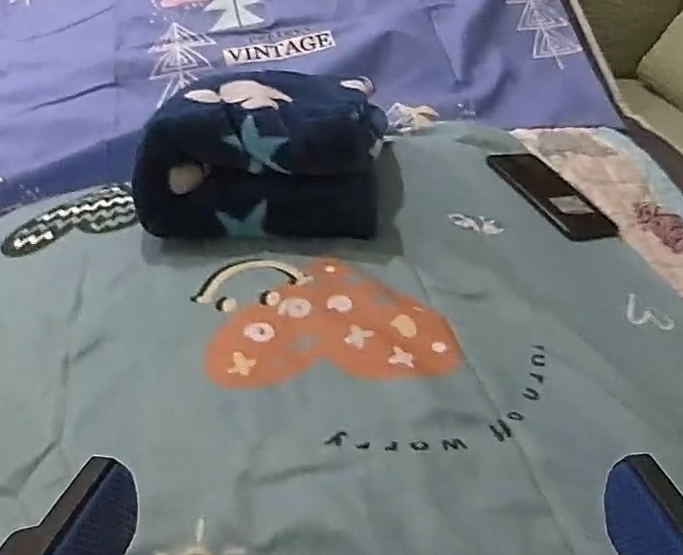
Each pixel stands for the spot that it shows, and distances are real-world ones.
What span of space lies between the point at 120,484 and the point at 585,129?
799mm

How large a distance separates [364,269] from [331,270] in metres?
0.02

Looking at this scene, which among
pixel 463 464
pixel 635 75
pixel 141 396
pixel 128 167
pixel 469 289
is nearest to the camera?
pixel 463 464

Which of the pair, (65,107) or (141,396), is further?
(65,107)

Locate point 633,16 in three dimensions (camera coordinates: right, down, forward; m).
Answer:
(0.571, -0.518, 1.069)

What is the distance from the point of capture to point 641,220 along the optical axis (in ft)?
2.00

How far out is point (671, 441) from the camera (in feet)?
1.07

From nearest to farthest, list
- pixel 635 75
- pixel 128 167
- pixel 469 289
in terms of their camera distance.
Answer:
pixel 469 289, pixel 128 167, pixel 635 75

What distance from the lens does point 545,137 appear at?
0.73 metres

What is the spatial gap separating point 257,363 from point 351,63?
61.8cm

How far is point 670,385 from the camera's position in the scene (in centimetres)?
37.5

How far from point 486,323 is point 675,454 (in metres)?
0.15

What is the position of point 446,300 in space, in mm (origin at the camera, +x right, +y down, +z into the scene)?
(72, 16, 427)

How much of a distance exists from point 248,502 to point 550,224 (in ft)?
1.32

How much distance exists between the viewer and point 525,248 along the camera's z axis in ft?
1.68

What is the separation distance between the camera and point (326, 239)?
48.8 cm

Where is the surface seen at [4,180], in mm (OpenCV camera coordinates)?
(-440, -127, 730)

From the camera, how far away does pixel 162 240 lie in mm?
493

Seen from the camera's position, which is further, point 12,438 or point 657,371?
point 657,371

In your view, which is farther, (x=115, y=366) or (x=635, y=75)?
(x=635, y=75)

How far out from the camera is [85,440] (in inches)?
12.76

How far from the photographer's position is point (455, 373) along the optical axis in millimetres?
362

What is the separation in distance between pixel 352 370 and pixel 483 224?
234 mm
